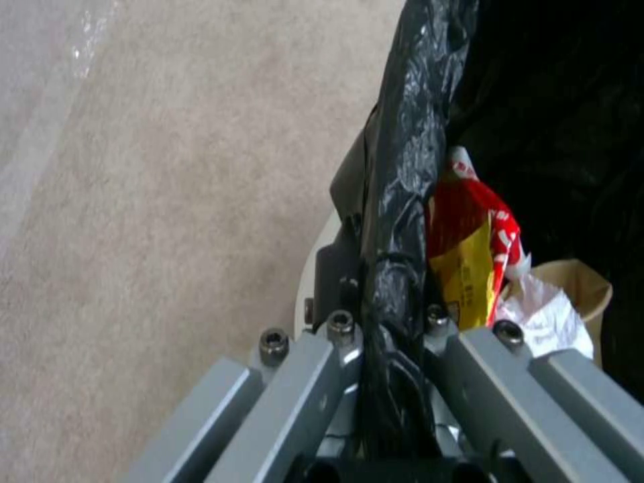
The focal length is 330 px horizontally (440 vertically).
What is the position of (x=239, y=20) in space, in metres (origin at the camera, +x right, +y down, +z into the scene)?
(-0.128, -0.267, 0.512)

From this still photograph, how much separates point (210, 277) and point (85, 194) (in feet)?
0.606

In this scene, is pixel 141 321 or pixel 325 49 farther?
pixel 325 49

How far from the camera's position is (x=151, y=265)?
37.5 centimetres

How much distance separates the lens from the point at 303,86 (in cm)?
48.2

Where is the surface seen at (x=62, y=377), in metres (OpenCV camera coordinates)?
(-0.271, 0.107, 0.334)

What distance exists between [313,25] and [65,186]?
1.297 ft

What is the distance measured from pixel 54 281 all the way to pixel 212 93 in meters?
0.265

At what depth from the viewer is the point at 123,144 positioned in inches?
16.85

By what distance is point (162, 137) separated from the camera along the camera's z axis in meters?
0.436

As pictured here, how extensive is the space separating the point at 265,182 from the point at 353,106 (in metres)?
0.161

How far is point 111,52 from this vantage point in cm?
47.2

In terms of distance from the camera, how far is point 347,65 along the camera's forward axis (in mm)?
503

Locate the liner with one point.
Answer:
(402, 168)

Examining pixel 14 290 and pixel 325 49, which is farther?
pixel 325 49

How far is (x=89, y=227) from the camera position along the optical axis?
38.6 cm

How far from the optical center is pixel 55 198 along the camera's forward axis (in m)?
0.397
